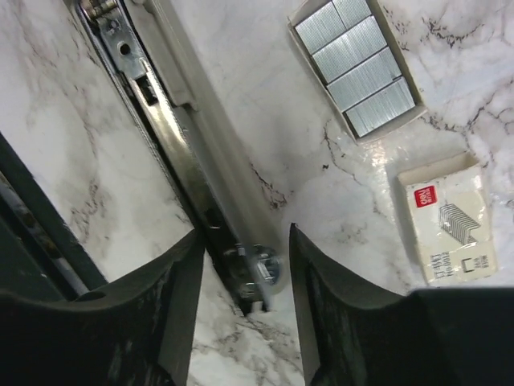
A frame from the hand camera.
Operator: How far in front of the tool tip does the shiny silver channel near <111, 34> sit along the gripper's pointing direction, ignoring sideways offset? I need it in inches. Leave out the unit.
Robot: 2.0
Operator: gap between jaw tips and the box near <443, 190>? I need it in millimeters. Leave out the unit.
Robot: 87
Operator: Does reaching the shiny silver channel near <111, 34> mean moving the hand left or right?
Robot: left
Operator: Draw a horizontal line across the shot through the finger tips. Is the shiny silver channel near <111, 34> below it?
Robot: no
